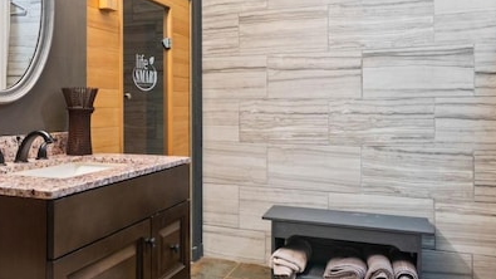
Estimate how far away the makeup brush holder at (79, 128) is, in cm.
189.2
